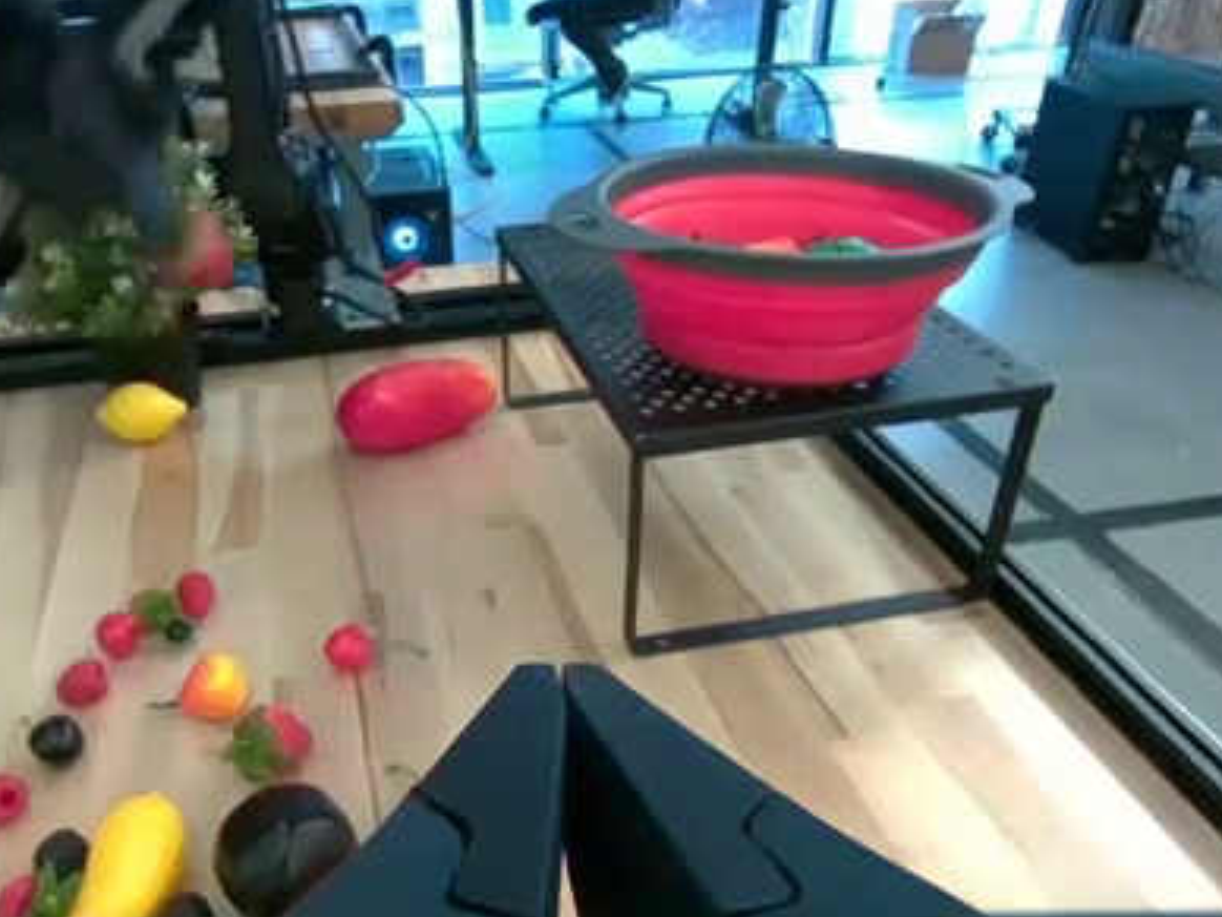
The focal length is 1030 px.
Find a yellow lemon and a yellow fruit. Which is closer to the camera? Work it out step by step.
Yellow lemon: pixel (140, 414), depth ≈ 75.1 cm
Yellow fruit: pixel (130, 883), depth ≈ 40.6 cm
Comparison: 40.6 < 75.1
Answer: yellow fruit
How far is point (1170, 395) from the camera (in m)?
2.44
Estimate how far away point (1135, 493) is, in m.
2.10
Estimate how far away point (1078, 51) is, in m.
3.10
